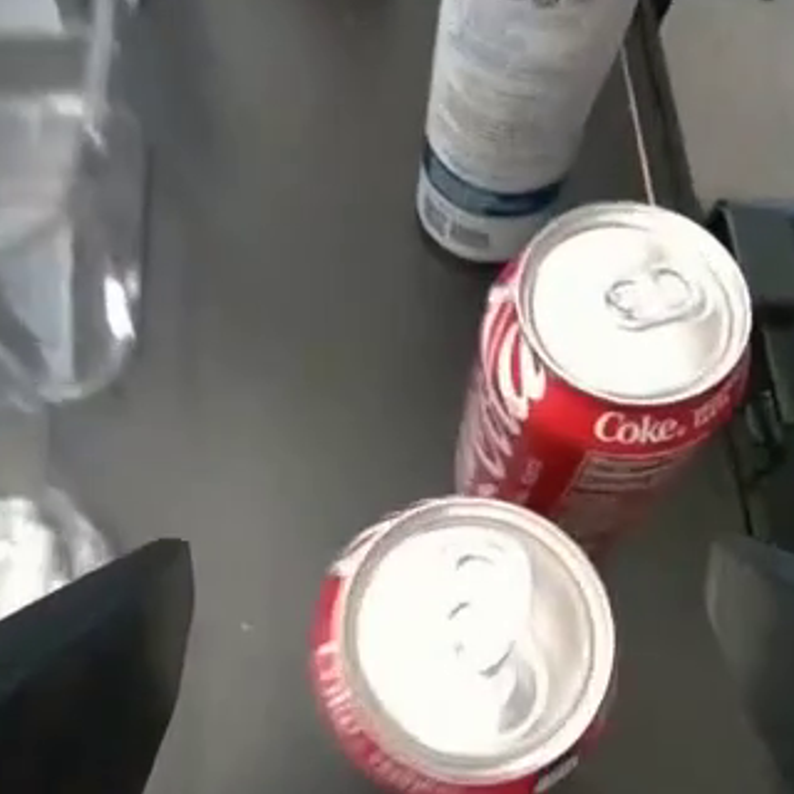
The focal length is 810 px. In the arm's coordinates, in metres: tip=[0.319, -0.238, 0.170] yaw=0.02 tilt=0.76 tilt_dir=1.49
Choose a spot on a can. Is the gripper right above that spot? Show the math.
Can: pixel (465, 633)
Where the gripper would land: (414, 645)
Offset right in the image ~ 0.010 m
Offset up in the image ~ 0.003 m
Image right, in the arm's axes = (cos(yaw), sin(yaw)) = (cos(0.02), sin(0.02)) = (1.000, 0.020)
Image up, in the arm's axes = (-sin(yaw), cos(yaw)) = (-0.020, 1.000)
Move = offset right * image right + offset up * image up = 0.010 * (1.000, 0.020) + 0.003 * (-0.020, 1.000) = (0.010, 0.003) m
Goal = tip + move = (0.319, -0.238) + (0.010, 0.003) = (0.329, -0.235) m
Distance to move = sqrt(0.010**2 + 0.003**2) = 0.010 m
Lined up (within 0.02 m)? 0.010 < 0.02, so yes
